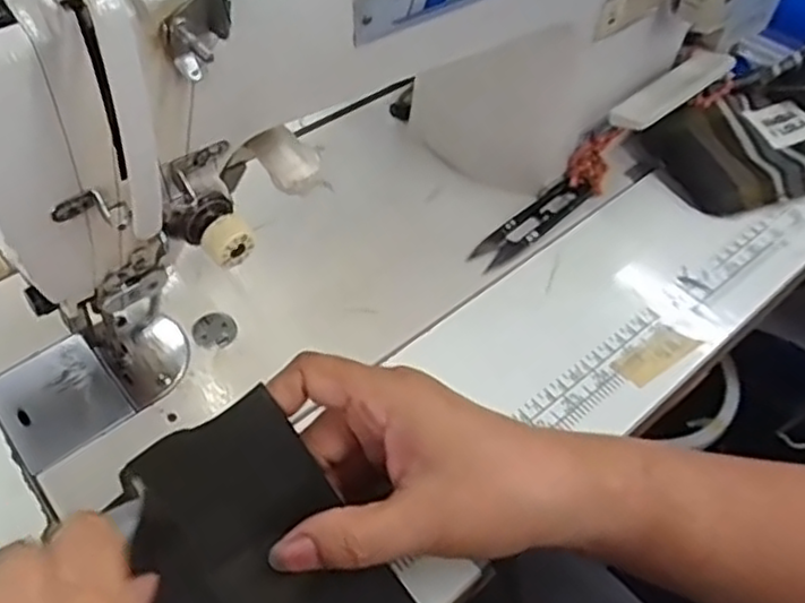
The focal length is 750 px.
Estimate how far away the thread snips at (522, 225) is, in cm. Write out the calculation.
Endpoints: (485, 271), (592, 188)
True size: about 8.6 cm
Size in pixels = sqrt((592 - 485)^2 + (271 - 188)^2) = 135 px
Distance = focal length * true size / size in pixels = 750 * 8.6 / 135 = 47.8 cm
